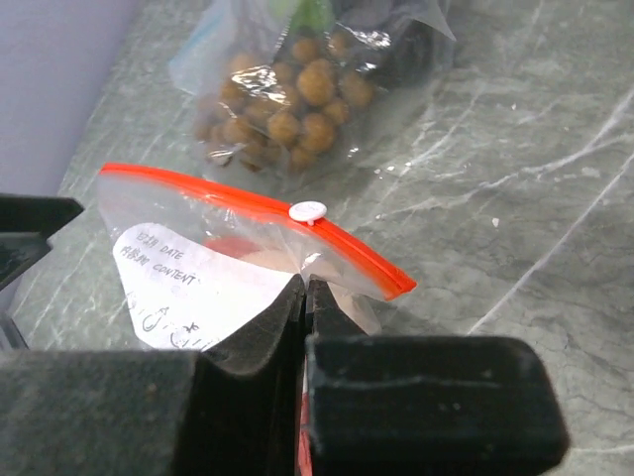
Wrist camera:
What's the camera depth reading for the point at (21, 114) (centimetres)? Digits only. 60.0
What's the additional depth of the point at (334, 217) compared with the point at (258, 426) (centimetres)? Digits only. 24.7
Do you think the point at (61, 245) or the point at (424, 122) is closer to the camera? point at (424, 122)
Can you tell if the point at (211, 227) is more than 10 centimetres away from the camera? yes
